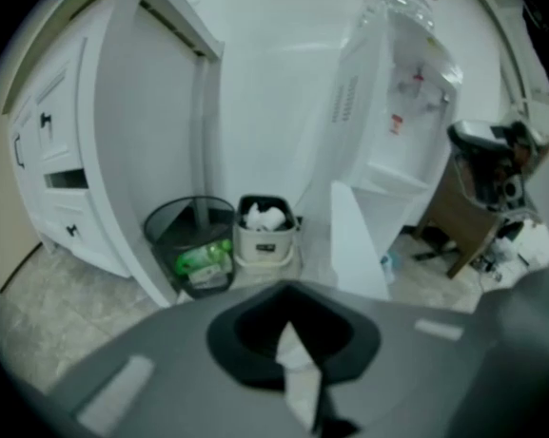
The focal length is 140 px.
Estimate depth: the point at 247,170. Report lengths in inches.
22.7 in

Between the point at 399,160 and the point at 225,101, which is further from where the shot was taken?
the point at 225,101

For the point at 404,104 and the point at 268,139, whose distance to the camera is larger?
the point at 268,139

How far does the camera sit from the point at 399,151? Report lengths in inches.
9.6 in

